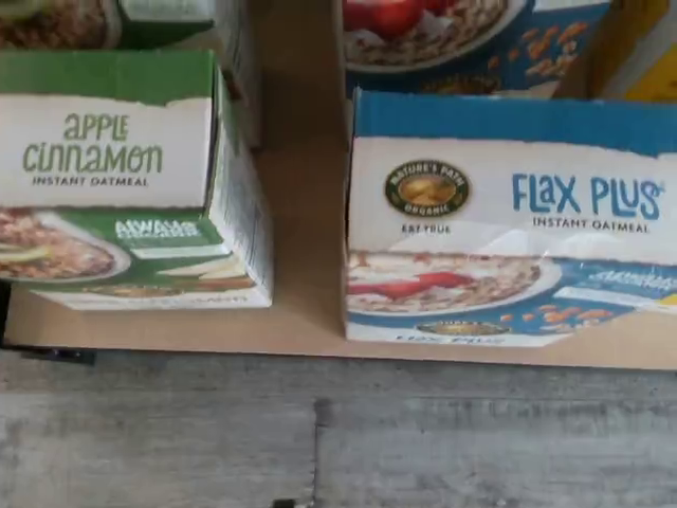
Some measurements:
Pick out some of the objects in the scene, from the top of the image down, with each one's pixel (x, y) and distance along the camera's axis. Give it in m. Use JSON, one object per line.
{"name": "green oatmeal box", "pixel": [222, 26], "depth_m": 0.310}
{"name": "blue oatmeal box", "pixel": [526, 48], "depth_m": 0.327}
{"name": "yellow box", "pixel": [632, 55], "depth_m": 0.384}
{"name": "green oatmeal box", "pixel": [128, 180], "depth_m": 0.223}
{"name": "blue oatmeal box", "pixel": [488, 221], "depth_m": 0.217}

